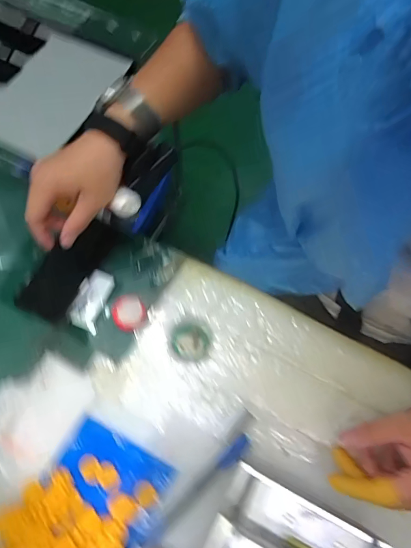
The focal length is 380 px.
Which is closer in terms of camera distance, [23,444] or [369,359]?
[23,444]

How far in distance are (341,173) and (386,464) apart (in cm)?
28.7

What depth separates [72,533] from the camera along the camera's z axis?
0.356 metres

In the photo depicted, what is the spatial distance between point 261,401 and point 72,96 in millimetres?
666

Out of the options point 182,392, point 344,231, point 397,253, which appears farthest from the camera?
point 182,392

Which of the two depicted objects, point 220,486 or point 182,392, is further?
point 182,392

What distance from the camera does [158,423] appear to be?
1.331 ft

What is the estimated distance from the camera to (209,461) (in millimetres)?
388

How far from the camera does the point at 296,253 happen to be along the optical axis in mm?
456

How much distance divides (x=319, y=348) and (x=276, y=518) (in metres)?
0.188

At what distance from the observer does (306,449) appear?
0.396 meters

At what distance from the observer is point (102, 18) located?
2.726 feet

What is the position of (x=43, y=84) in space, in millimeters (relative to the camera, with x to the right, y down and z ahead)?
(-317, -371, 747)

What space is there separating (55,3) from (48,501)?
0.930 meters

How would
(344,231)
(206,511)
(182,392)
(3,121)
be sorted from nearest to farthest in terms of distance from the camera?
(344,231) → (206,511) → (182,392) → (3,121)

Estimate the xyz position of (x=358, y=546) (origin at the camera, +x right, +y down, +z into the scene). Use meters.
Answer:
(0.120, 0.214, 0.300)

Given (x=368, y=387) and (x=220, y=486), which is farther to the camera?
(x=368, y=387)

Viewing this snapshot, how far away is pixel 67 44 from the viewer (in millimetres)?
782

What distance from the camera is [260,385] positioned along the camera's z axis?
0.426 metres

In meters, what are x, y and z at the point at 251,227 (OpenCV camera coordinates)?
(0.066, -0.066, 0.544)

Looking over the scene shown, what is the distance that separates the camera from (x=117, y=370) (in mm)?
428

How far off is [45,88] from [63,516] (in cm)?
72.5

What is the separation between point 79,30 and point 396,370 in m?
0.898
